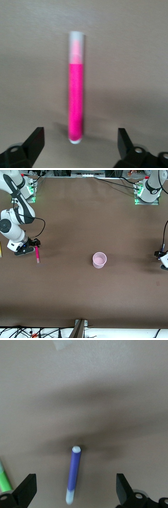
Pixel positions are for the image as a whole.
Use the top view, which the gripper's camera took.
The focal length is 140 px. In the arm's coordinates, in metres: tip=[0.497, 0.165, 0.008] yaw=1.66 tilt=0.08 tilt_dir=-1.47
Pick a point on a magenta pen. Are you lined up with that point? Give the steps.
Magenta pen: at (75, 99)
Where the gripper would land: (83, 129)
Gap right in the image ~ -0.007 m
Gap up in the image ~ 0.039 m
Image right, in the arm's axes = (cos(yaw), sin(yaw)) = (cos(1.66), sin(1.66)) = (-0.089, 0.996)
Image up, in the arm's axes = (-sin(yaw), cos(yaw)) = (-0.996, -0.089)
Move = gap right * image right + gap up * image up = -0.007 * (-0.089, 0.996) + 0.039 * (-0.996, -0.089) = (-0.038, -0.010) m
Target = tip + move = (0.497, 0.165) + (-0.038, -0.010) = (0.459, 0.155) m
Distance to move = sqrt((-0.038)**2 + (-0.010)**2) = 0.039 m
Lined up (within 0.02 m)? 0.039 >= 0.02, so no
